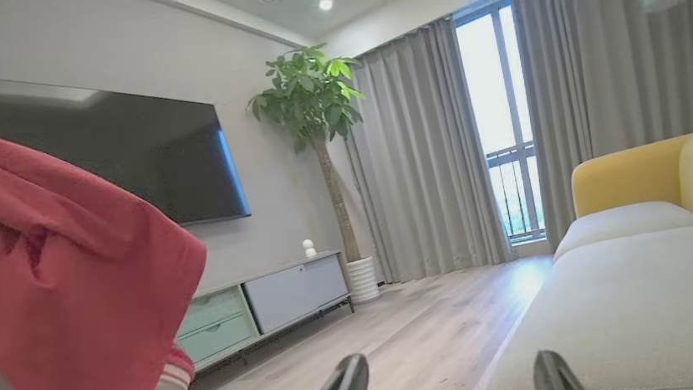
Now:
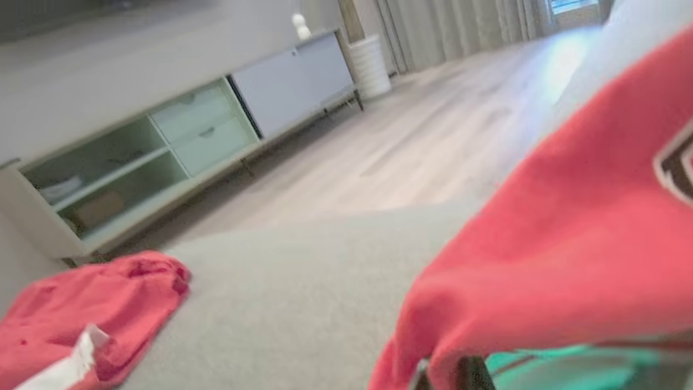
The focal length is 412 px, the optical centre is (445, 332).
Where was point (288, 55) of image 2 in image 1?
[296, 270]
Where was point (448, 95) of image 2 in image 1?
[427, 305]
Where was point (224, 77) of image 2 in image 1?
[238, 285]
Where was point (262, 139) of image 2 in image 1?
[262, 334]
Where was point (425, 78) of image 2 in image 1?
[408, 288]
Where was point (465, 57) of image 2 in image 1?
[442, 274]
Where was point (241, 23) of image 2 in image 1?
[259, 243]
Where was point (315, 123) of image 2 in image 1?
[309, 319]
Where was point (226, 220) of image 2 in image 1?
out of view
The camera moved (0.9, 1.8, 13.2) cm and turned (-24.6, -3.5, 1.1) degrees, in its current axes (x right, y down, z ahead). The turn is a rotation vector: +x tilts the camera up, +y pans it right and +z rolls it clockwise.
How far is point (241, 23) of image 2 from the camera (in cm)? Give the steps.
Match in image 1: (259, 243)
Lens distortion: too large to triangulate
Estimated depth ~ 229.4 cm
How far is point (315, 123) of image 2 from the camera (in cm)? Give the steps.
Match in image 1: (309, 319)
Lens distortion: small
Without the rotation = (309, 319) rotated by (24.6, 3.5, -1.1) degrees = (321, 132)
Shift in y = 132 - 123 = 9 px, too small to triangulate
Estimated depth ~ 290.3 cm
